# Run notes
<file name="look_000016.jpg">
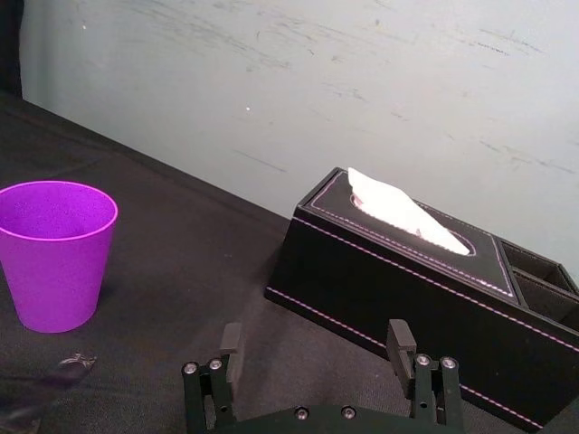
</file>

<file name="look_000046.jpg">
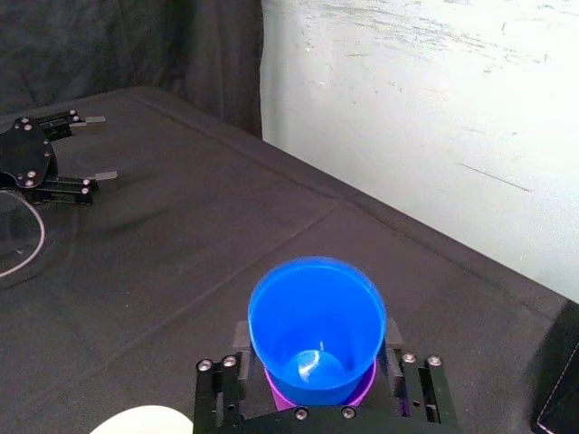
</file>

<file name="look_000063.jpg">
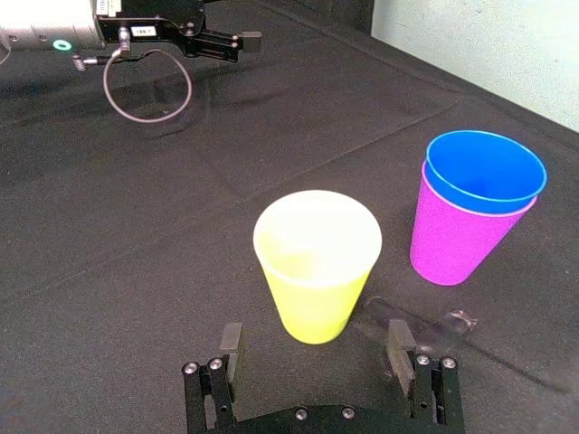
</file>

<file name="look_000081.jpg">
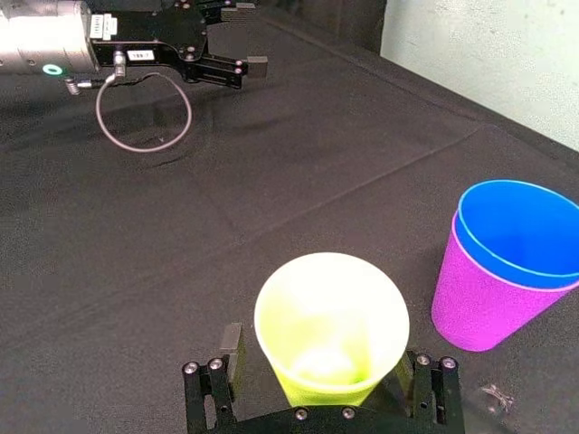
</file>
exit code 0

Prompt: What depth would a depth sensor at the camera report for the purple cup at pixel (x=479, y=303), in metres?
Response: 0.178

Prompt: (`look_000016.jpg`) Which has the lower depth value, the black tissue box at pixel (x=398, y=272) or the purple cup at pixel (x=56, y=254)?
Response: purple cup

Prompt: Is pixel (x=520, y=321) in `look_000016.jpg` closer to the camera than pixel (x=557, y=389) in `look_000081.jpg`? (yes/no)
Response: No.

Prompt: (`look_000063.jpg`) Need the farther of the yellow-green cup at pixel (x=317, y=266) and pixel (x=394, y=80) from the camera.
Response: pixel (x=394, y=80)

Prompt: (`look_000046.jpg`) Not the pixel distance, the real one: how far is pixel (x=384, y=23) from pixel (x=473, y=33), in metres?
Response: 0.159

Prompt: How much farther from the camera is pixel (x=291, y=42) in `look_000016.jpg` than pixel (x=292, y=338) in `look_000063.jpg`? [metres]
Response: 0.383

